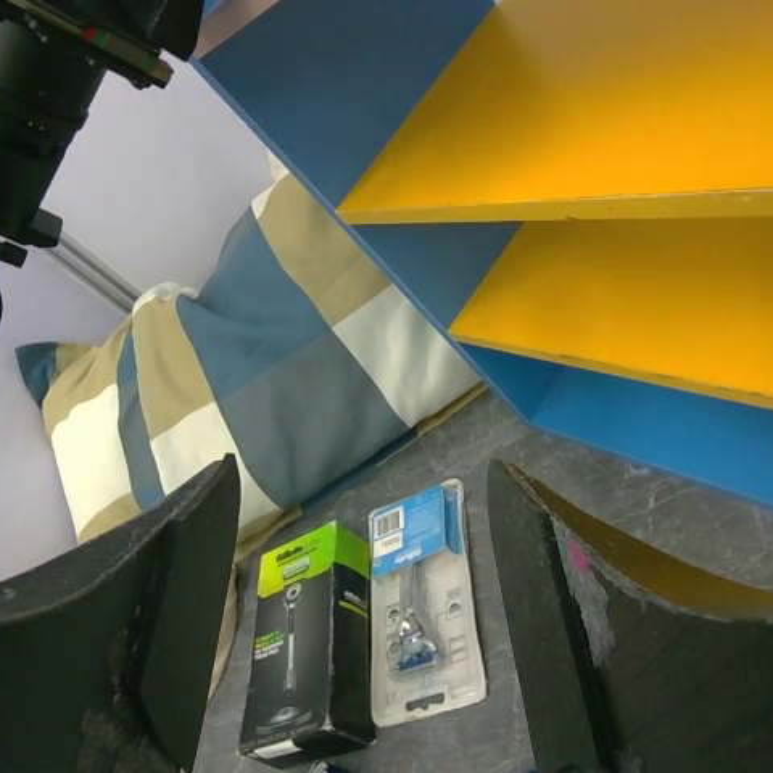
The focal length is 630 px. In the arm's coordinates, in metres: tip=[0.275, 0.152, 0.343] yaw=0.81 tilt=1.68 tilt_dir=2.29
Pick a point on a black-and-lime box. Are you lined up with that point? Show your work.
Black-and-lime box: pixel (306, 707)
Where the gripper would land, going straight down: (505, 590)
Error right in the picture ≈ -0.278 m
Error up in the picture ≈ 0.099 m, ignoring height (the point only appears below the landing spot because of the viewpoint)
Picture right, in the arm's axes = (cos(yaw), sin(yaw)) = (cos(0.81), sin(0.81)) = (0.689, 0.724)
Picture up, in the arm's axes = (-sin(yaw), cos(yaw)) = (-0.724, 0.689)
Move = error right × picture right + error up × picture up = -0.278 × (0.689, 0.724) + 0.099 × (-0.724, 0.689) = (-0.263, -0.133) m
Target = tip + move = (0.275, 0.152) + (-0.263, -0.133) = (0.012, 0.019) m
Distance to move = √((-0.263)² + (-0.133)²) = 0.295 m
Lined up (within 0.02 m)? 0.295 ≥ 0.02, so no
